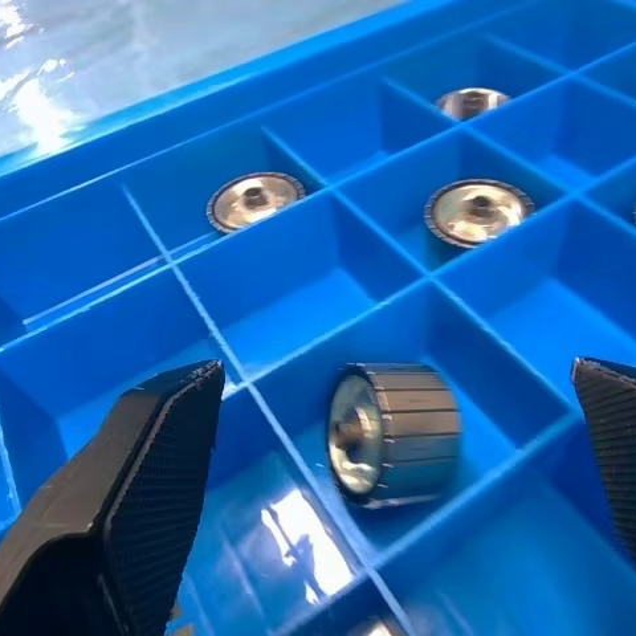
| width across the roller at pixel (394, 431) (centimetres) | 3.5 |
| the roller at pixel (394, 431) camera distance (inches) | 4.7 |
